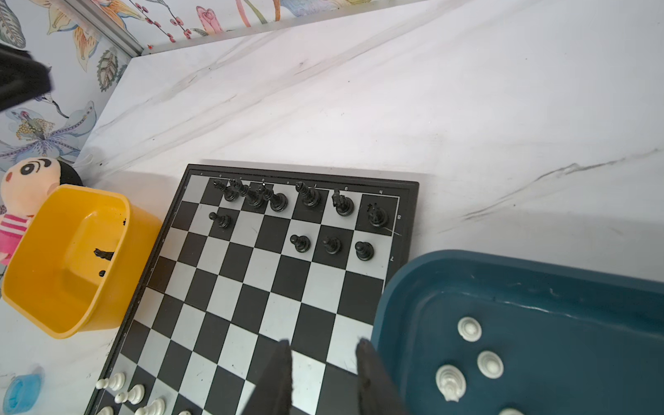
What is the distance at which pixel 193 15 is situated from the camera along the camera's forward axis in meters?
0.537

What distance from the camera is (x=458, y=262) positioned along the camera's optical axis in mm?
188

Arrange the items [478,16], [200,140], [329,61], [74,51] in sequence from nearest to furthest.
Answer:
[478,16]
[329,61]
[200,140]
[74,51]

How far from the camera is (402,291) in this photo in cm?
20.4

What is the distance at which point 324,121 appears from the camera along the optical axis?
0.350m

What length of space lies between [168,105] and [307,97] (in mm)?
304

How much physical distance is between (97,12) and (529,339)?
90.7cm

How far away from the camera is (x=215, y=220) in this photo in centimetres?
33.4

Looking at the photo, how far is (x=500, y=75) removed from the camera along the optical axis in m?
0.286

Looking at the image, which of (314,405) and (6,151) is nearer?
(314,405)

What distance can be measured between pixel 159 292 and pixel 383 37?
0.409 m

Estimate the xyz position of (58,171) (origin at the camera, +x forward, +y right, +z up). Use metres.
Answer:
(0.455, -0.470, 0.058)

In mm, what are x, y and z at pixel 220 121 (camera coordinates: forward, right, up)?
(429, -178, 128)

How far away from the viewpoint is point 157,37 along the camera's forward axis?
622 mm

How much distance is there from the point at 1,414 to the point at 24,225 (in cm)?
25.7

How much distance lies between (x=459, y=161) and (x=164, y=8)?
63.3 cm

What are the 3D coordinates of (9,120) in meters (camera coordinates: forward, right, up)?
(0.511, -0.634, 0.159)

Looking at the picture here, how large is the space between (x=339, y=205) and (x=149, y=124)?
0.451m

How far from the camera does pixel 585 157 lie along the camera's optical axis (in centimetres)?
23.6

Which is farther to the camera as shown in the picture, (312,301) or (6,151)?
(6,151)

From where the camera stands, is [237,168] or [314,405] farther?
[237,168]

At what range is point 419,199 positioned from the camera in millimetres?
273

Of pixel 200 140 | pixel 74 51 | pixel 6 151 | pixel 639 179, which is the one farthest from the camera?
pixel 74 51
